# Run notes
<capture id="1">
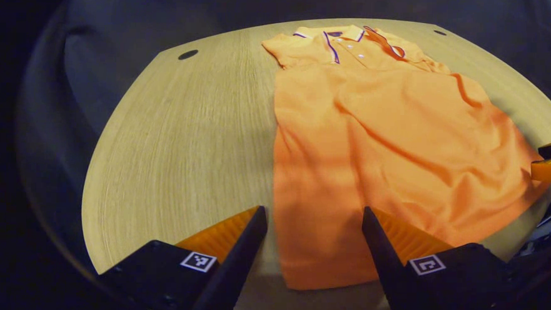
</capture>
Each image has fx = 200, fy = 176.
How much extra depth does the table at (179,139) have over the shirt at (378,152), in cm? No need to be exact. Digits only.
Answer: 6
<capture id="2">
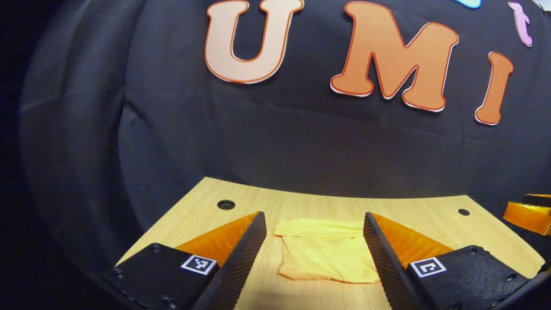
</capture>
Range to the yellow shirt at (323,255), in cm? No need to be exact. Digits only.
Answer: 41
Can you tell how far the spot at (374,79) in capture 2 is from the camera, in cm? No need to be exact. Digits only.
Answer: 45
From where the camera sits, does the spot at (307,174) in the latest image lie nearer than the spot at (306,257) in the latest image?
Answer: nope
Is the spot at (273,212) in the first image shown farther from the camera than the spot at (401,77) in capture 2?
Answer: nope
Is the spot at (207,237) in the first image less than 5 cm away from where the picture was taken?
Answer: nope
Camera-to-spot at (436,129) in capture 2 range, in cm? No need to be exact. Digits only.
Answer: 48
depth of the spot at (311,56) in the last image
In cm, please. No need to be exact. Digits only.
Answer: 46
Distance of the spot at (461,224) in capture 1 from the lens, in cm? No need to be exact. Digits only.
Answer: 11
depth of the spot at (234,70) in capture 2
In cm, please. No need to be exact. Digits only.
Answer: 52
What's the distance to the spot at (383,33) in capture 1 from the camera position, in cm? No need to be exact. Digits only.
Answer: 36
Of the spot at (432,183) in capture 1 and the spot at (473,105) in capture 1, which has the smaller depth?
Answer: spot at (432,183) in capture 1
